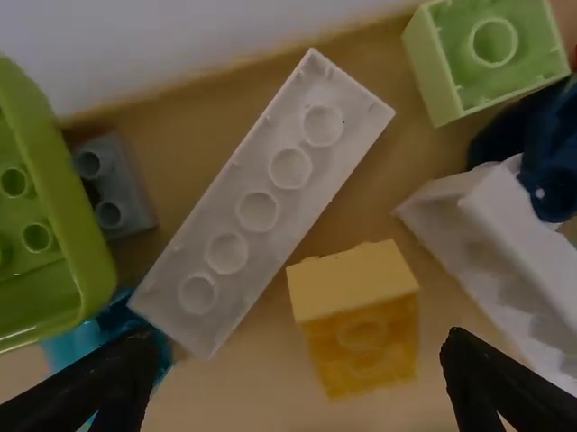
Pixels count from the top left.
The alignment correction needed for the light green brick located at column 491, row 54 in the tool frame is 5 cm right and 7 cm up.
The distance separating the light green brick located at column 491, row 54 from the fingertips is 10 cm.
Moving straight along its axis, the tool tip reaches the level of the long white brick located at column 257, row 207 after 3 cm.
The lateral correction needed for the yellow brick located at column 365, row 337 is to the right.
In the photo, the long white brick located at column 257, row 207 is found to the left of the gripper.
